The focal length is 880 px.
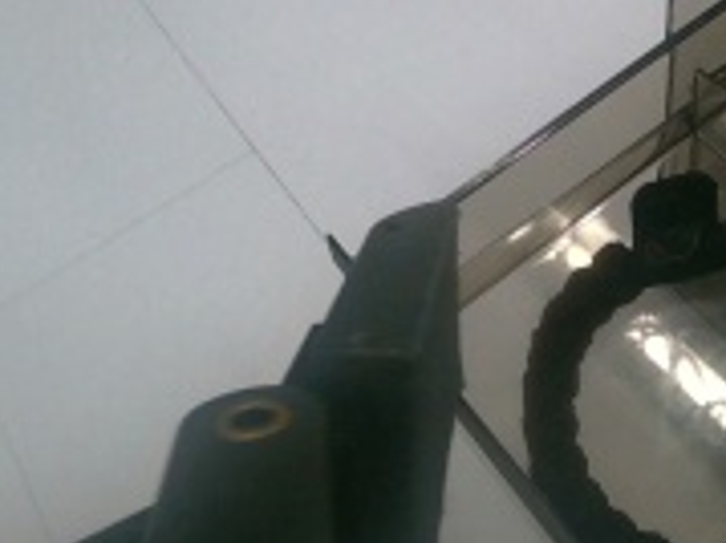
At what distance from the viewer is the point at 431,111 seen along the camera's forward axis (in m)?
0.259

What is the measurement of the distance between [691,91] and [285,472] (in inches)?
4.17

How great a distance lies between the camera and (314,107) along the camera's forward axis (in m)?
0.271

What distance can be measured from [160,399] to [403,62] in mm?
120

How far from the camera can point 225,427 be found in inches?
2.94

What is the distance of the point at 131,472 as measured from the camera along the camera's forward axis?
22.6 cm

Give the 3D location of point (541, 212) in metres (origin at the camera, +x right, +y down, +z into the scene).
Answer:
(0.029, -0.009, 0.140)

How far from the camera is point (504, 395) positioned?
208mm

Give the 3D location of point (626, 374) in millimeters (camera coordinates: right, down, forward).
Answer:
(63, 25, 203)

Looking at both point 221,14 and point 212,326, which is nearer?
point 212,326

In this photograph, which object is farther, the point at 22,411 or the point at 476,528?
the point at 22,411

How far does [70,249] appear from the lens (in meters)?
0.266

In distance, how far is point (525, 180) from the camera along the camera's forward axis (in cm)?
12.7

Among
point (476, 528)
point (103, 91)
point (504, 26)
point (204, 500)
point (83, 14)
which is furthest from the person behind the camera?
point (83, 14)

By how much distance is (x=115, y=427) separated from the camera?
0.234 meters

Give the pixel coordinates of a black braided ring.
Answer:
[671,423]

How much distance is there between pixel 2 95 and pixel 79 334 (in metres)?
0.100

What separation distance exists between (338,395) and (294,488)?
0.043ft
